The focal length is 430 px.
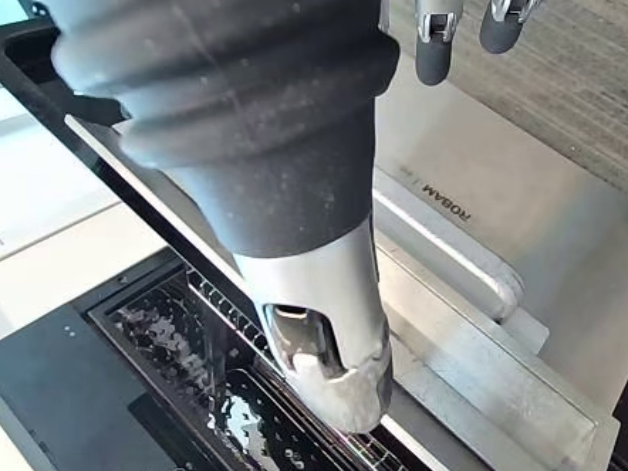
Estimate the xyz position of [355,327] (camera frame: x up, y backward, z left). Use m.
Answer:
(-0.016, -0.075, -0.007)

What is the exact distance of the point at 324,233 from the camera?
63 millimetres

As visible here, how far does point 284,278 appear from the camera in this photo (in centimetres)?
6.8

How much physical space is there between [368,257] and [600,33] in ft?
2.199

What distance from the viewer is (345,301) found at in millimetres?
71

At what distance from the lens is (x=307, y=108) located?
0.167 ft

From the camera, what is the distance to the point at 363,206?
2.56 inches

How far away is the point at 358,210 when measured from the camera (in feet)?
0.210

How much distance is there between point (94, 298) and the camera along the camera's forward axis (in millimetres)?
562

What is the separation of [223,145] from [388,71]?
23 millimetres

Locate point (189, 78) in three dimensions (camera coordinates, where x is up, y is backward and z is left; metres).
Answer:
(0.017, -0.048, 0.014)

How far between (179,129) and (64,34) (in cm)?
1.7

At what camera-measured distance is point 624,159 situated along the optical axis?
1.951 feet

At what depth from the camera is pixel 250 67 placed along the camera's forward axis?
0.047 m

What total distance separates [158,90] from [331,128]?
0.021 meters

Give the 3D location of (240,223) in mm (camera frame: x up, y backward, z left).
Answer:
(2, -62, 10)
